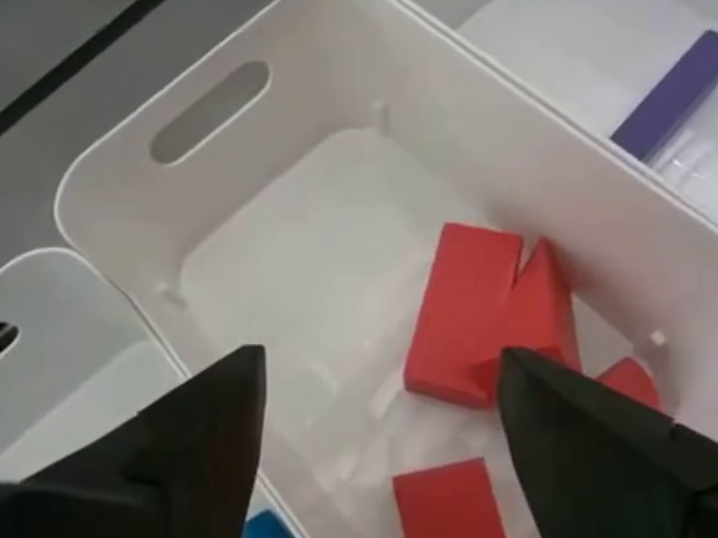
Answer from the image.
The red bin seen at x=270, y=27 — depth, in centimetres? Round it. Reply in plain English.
Seen from the camera, the red bin seen at x=270, y=27 lies at a depth of 21cm.

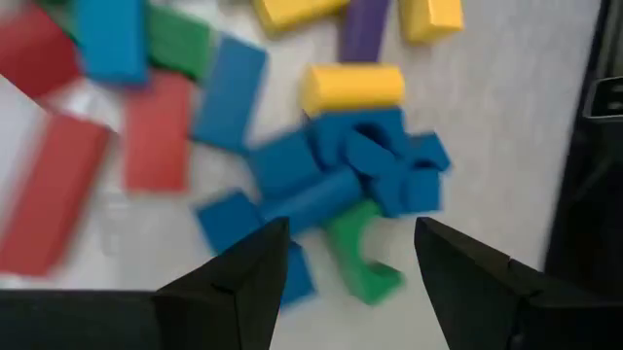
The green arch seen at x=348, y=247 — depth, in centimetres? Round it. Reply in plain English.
Seen from the camera, the green arch seen at x=348, y=247 lies at a depth of 19cm.

